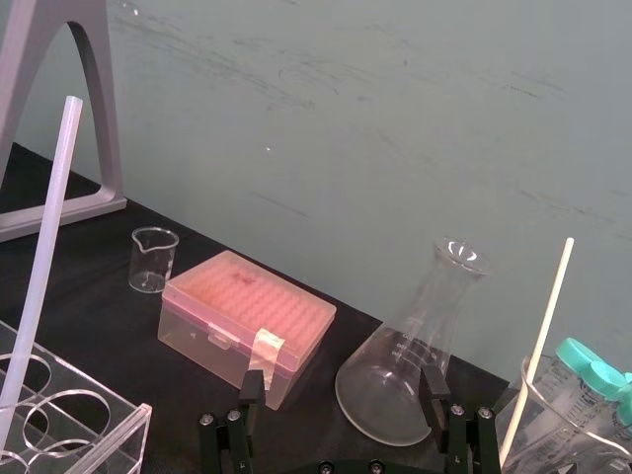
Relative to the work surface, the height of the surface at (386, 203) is 0.05 m.
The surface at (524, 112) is 0.25 m above the work surface.
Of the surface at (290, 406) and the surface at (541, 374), the surface at (541, 374) is higher.
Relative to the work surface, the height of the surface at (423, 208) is 0.07 m.
